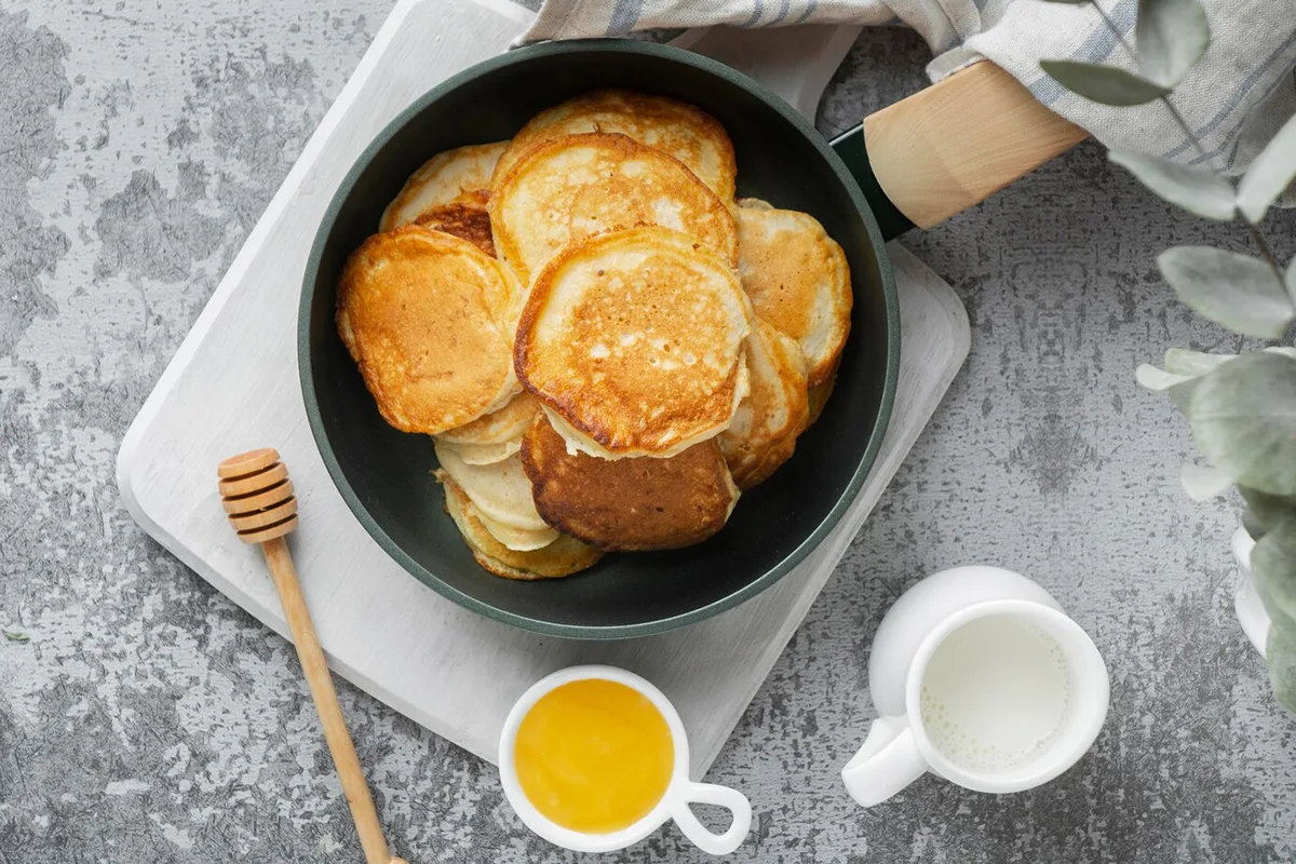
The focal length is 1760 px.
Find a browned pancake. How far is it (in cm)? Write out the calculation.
Location: (629, 493)
Edges: (527, 476), (732, 508)
Span in pixels = √((732 − 527)² + (508 − 476)²) = 207 px
Real span ≈ 8.2 cm
Distance from the camera = focal length × real span ÷ span in pixels = 1760 × 8.2 ÷ 207 = 69.7 cm
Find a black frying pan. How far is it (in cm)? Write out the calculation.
Location: (771, 176)
Edges: (350, 507), (1024, 92)
Span in pixels = √((1024 − 350)² + (507 − 92)²) = 792 px
Real span ≈ 31.4 cm
Distance from the camera = focal length × real span ÷ span in pixels = 1760 × 31.4 ÷ 792 = 69.8 cm
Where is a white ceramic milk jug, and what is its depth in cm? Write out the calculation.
Location: (979, 688)
Edges: (841, 771), (1088, 636)
Span in pixels = √((1088 − 841)² + (771 − 636)²) = 281 px
Real span ≈ 11.3 cm
Distance from the camera = focal length × real span ÷ span in pixels = 1760 × 11.3 ÷ 281 = 70.8 cm
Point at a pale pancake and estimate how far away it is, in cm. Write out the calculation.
Location: (598, 199)
Edges: (490, 203), (718, 199)
Span in pixels = √((718 − 490)² + (203 − 199)²) = 228 px
Real span ≈ 8.8 cm
Distance from the camera = focal length × real span ÷ span in pixels = 1760 × 8.8 ÷ 228 = 67.9 cm
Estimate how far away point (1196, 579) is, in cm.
77.4
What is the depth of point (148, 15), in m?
0.752
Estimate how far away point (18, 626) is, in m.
0.770
